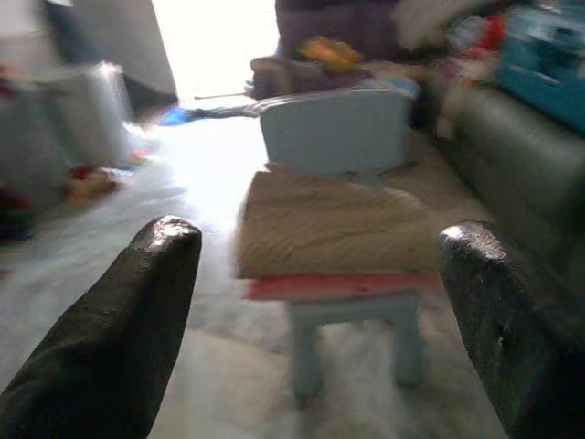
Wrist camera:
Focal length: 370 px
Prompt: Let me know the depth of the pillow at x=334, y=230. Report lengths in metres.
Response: About 0.830 metres.

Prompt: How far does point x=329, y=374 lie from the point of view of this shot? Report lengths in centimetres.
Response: Point x=329, y=374 sits about 98.3 centimetres away.

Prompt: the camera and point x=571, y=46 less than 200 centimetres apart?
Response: yes

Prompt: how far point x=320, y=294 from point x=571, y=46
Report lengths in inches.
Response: About 37.9 inches.

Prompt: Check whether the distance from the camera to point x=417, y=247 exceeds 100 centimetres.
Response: no

